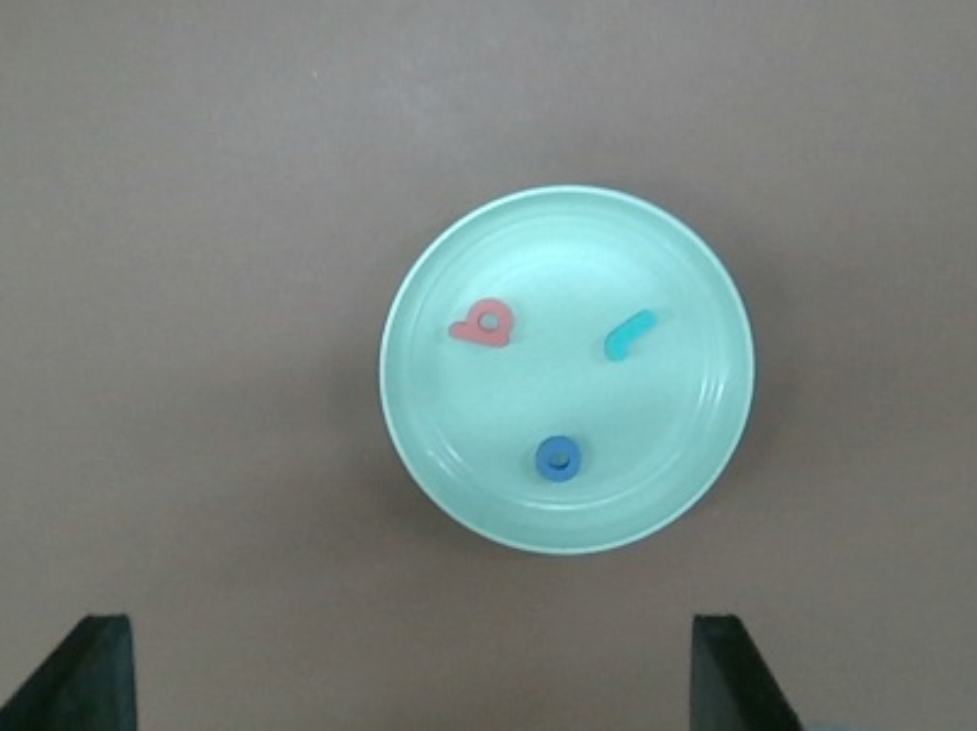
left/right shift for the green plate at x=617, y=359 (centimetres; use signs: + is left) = -8.7
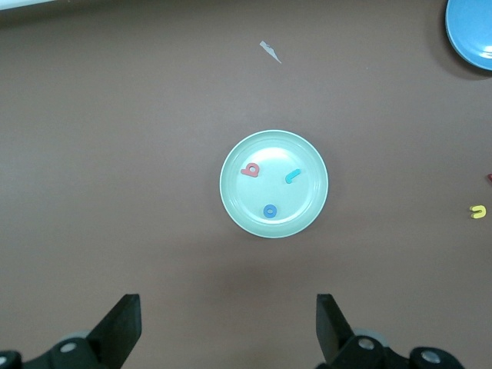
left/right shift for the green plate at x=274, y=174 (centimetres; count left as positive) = -5.8
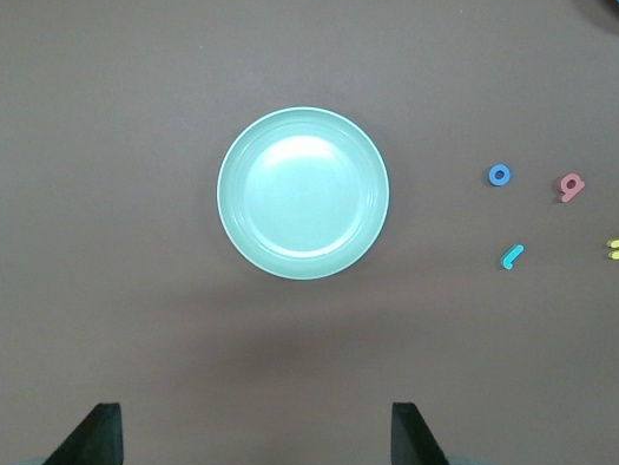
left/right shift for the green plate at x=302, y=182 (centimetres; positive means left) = -2.8
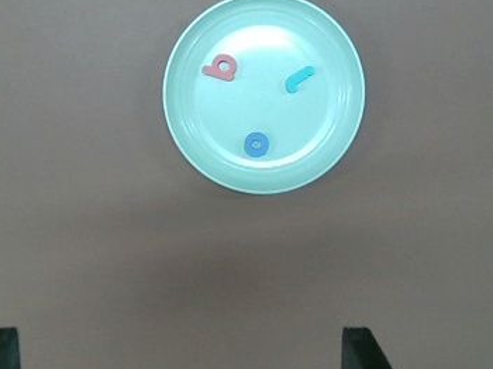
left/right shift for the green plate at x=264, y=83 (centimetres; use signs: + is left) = -5.7
